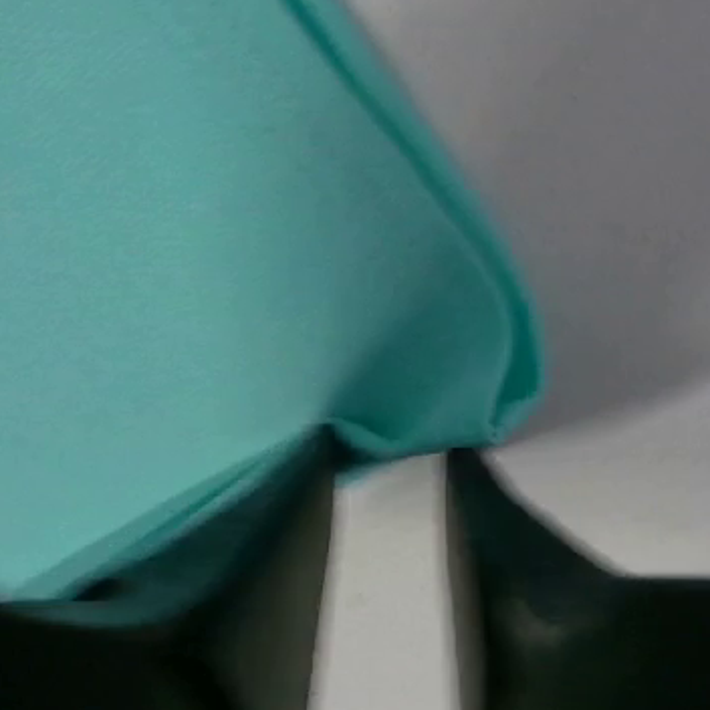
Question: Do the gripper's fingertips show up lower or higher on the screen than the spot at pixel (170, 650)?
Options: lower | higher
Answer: higher

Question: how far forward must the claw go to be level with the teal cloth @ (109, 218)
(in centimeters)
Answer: 1.5 cm

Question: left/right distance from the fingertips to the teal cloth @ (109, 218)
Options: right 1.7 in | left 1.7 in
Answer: left 1.7 in

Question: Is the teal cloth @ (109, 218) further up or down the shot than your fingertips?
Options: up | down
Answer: up

